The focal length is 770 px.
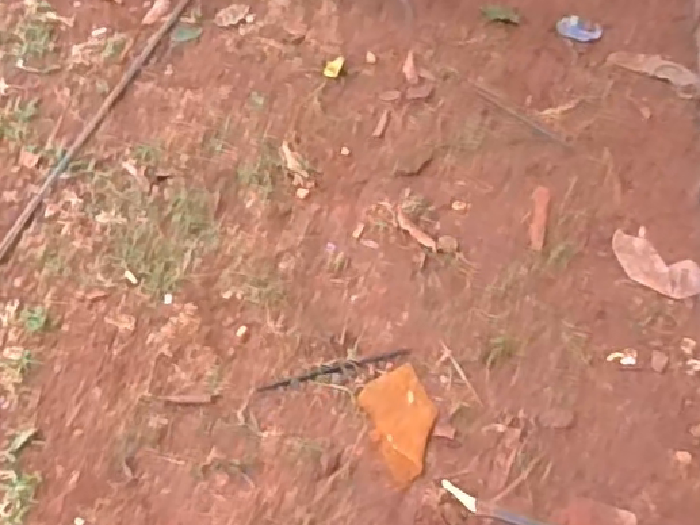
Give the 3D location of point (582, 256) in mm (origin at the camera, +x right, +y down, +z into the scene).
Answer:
(319, -8, 1043)

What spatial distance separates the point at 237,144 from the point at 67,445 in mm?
494

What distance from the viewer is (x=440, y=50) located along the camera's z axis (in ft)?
4.17

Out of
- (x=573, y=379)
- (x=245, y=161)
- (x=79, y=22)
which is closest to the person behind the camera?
(x=573, y=379)

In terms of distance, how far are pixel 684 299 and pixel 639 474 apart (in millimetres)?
255

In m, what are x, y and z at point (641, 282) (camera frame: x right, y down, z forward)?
(0.394, 0.027, 1.028)

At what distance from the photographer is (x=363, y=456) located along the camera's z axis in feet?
2.88

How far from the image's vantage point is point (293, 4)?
1323 mm

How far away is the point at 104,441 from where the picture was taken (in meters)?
0.88

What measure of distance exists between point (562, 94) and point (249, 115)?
19.76 inches

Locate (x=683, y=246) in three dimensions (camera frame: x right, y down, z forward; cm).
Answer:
(45.9, -2.1, 104.7)

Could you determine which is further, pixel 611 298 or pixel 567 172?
pixel 567 172

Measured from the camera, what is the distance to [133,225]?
1.05 m

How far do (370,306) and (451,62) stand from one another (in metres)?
0.49

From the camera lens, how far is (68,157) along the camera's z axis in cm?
111.3

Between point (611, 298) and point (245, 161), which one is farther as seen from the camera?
point (245, 161)

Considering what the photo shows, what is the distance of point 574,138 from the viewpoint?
117.1cm

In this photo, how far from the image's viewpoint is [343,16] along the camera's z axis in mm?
1311

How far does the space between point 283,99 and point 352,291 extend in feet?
1.20

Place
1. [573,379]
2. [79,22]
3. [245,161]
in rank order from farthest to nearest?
[79,22]
[245,161]
[573,379]

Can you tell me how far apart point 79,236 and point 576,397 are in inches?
26.74

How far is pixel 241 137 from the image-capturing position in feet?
3.78

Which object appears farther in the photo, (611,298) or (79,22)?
(79,22)
